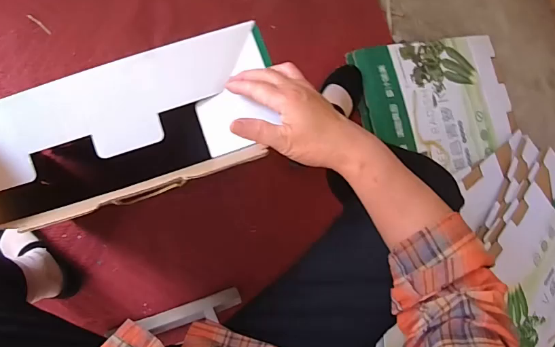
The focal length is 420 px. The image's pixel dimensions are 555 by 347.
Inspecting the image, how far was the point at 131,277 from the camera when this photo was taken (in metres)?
0.739

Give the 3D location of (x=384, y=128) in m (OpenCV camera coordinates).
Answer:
(0.229, -0.088, 0.859)

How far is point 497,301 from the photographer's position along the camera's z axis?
32.3 centimetres

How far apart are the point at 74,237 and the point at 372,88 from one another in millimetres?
668

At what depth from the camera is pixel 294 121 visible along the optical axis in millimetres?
377

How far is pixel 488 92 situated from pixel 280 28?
57.0 cm

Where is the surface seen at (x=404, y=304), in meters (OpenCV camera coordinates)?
(0.130, 0.132, 0.389)

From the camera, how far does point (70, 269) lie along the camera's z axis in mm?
691

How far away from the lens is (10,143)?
377mm

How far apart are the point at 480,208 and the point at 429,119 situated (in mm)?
238

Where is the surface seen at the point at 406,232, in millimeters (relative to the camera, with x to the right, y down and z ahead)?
(120, 56, 371)

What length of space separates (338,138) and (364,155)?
1.11 inches

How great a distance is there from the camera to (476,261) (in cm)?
34.5

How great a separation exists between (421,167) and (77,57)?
0.652 m

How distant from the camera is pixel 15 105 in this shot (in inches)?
14.77

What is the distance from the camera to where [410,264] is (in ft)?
1.217

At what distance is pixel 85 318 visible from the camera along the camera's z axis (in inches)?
27.60
